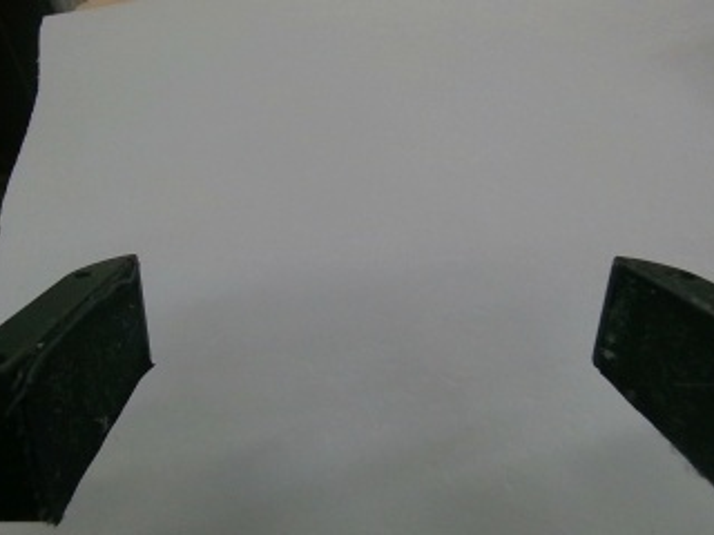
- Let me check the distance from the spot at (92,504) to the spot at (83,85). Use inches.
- 11.0 in
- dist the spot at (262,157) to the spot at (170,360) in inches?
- 5.0 in
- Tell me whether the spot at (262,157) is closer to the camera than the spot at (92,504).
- no
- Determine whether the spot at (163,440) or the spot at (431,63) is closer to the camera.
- the spot at (163,440)
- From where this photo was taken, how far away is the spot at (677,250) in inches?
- 8.8 in
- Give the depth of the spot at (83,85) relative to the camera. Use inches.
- 12.5 in
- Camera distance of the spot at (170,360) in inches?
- 7.4 in
